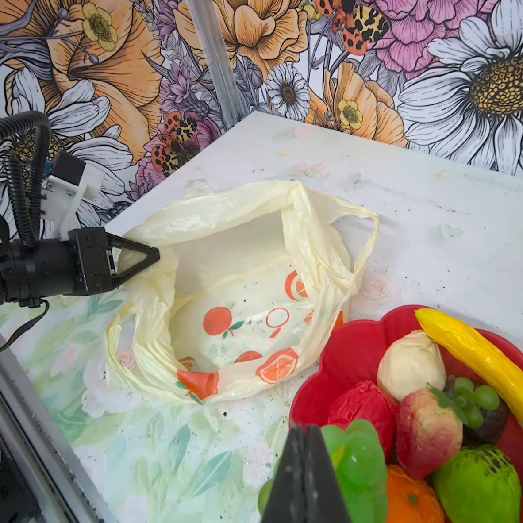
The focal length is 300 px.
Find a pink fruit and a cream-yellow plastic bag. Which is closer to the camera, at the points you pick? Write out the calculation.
Pink fruit: pixel (428, 444), depth ≈ 24.4 cm
Cream-yellow plastic bag: pixel (228, 317), depth ≈ 43.8 cm
Comparison: 24.4 < 43.8
Answer: pink fruit
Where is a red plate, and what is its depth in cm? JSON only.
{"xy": [360, 341], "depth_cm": 35.0}
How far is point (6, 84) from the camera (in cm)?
47.9
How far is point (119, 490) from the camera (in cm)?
33.1
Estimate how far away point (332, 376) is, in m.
0.333
